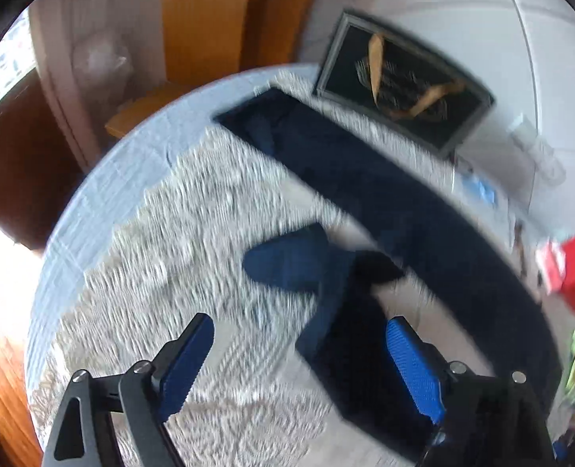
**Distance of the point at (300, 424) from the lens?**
Roughly 6.7 inches.

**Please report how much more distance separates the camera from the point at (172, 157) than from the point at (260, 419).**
Roughly 3.7 inches.

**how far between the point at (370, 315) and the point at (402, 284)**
Roughly 2.3 inches.

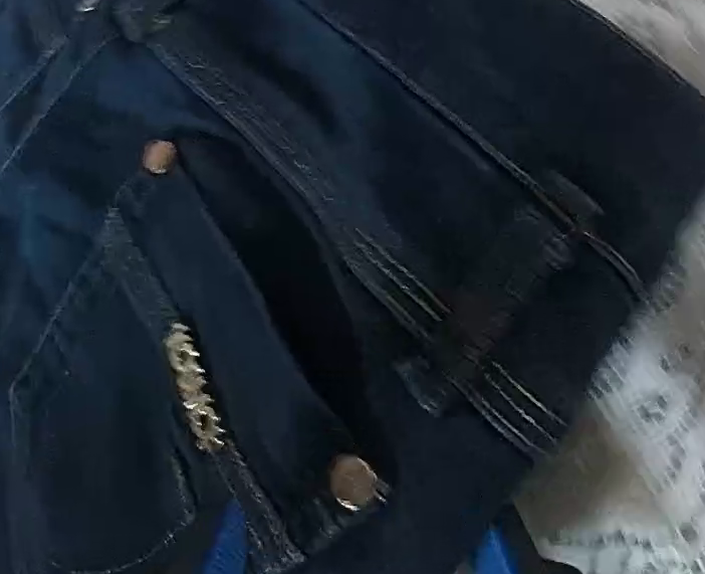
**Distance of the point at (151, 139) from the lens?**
Roughly 6.5 inches.

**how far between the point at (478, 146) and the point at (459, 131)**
Roughly 0.2 inches.

